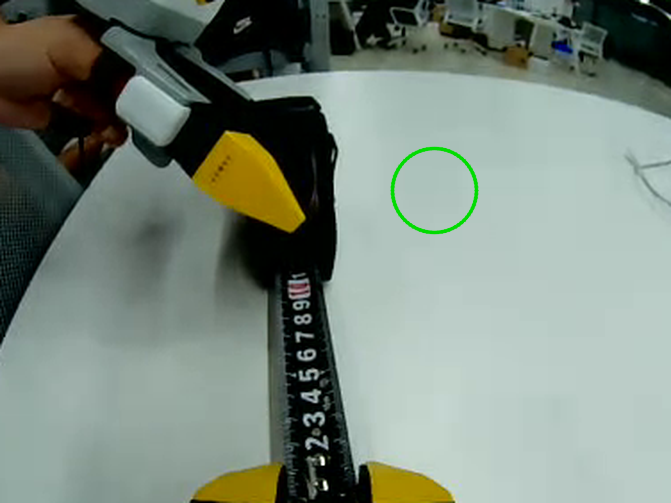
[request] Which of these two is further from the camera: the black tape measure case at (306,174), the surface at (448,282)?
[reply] The surface at (448,282).
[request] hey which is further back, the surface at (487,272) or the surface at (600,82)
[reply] The surface at (600,82).
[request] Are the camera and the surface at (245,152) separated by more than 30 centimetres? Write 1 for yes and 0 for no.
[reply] 0
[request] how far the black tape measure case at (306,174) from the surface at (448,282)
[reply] ~10.0 centimetres.
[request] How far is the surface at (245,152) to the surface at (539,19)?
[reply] ~418.5 centimetres.
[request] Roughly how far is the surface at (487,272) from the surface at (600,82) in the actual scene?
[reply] ~433.0 centimetres.
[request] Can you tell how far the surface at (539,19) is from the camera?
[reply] ~289.0 centimetres.
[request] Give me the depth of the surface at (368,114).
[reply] ~38.8 centimetres.
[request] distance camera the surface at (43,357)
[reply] ~16.0 centimetres.
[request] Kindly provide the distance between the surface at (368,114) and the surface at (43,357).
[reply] ~36.6 centimetres.
